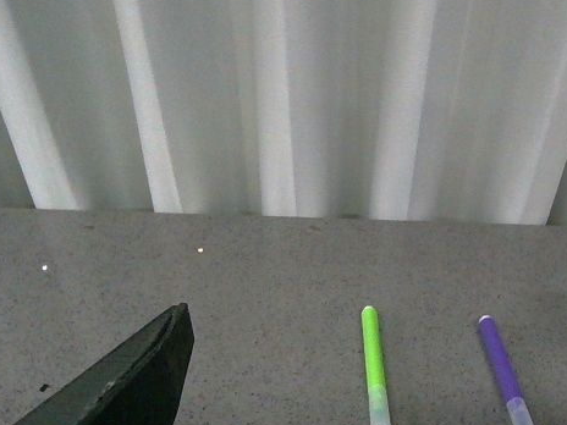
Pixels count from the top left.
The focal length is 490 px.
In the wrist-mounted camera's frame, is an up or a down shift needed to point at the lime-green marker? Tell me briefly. Head down to aim at the lime-green marker.
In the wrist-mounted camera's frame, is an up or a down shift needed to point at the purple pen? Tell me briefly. Head down to aim at the purple pen.
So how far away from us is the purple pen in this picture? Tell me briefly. That's 41.9 centimetres.
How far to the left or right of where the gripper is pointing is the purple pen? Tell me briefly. 13.7 centimetres right, approximately.
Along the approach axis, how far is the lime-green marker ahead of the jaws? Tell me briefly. Still 22.3 centimetres.
